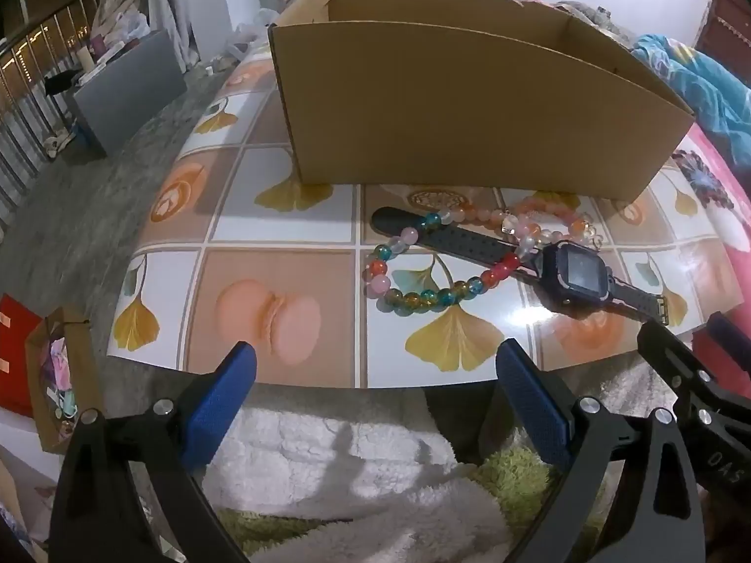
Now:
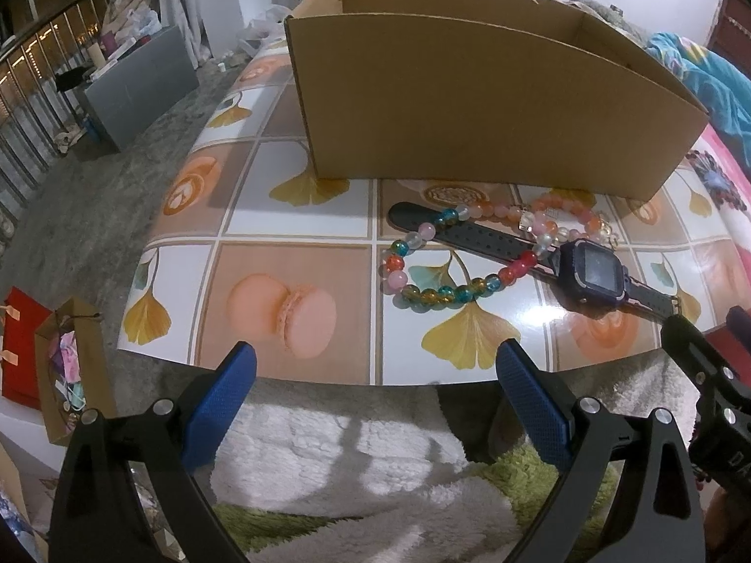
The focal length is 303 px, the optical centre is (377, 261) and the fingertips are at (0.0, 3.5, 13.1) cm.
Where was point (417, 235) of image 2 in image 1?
[400, 239]
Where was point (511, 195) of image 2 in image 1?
[494, 198]
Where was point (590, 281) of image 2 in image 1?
[573, 282]
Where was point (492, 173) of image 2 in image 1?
[476, 178]
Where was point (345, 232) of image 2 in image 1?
[329, 238]
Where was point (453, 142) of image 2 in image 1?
[436, 147]
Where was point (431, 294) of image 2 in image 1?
[414, 297]
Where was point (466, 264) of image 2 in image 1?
[449, 267]
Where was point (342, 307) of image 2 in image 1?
[327, 312]
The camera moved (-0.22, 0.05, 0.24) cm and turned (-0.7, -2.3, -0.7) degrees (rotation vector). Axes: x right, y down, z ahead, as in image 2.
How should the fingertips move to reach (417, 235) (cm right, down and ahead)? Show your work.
Same point in image 1: (400, 239)
Lens distortion: small
Without the rotation = (400, 239) rotated by (0.7, 2.3, 0.7) degrees = (413, 236)
Parallax in x = 413 - 417 = -4 px, too small to triangulate
Depth by eye ≈ 16.9 cm
Right of the camera = (x - centre x) * depth / focal length = (417 - 377) * 16.9 / 303 = 2.2 cm
Down from the camera = (y - centre y) * depth / focal length = (235 - 261) * 16.9 / 303 = -1.5 cm
From the fingertips = (right, down, depth) - fingertips = (2.2, -1.5, 16.9) - (0.0, 3.5, 13.1) = (2.2, -5.0, 3.8) cm
Between the fingers? no
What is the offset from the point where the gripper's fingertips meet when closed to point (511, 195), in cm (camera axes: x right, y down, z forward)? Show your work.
Same point in image 1: (494, 198)
Lens distortion: small
Without the rotation = (494, 198) rotated by (0.7, 2.3, 0.7) degrees = (509, 195)
Parallax in x = 509 - 511 = -2 px, too small to triangulate
Depth by eye ≈ 19.5 cm
Right of the camera ≈ 9.4 cm
Down from the camera ≈ -4.6 cm
From the fingertips = (right, down, depth) - fingertips = (9.4, -4.6, 19.5) - (0.0, 3.5, 13.1) = (9.4, -8.1, 6.4) cm
Between the fingers? no
